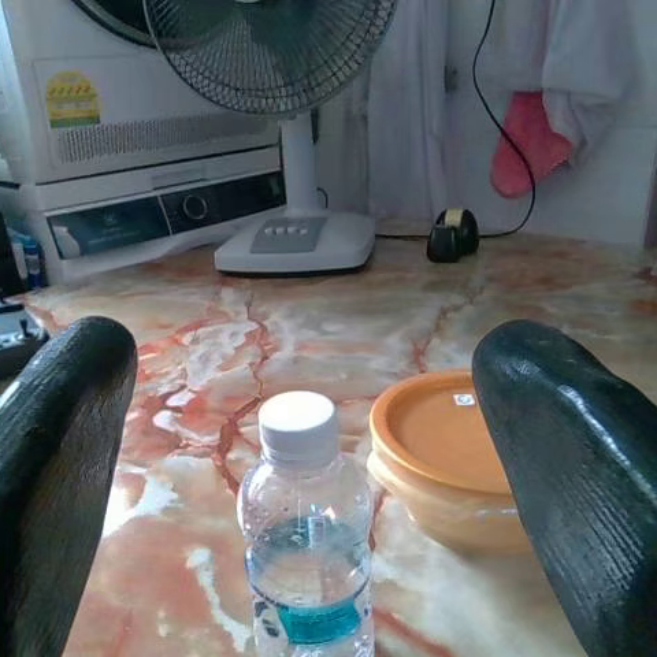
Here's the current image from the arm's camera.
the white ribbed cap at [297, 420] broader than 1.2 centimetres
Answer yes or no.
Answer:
Yes.
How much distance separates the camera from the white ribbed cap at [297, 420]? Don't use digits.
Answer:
Twenty centimetres.
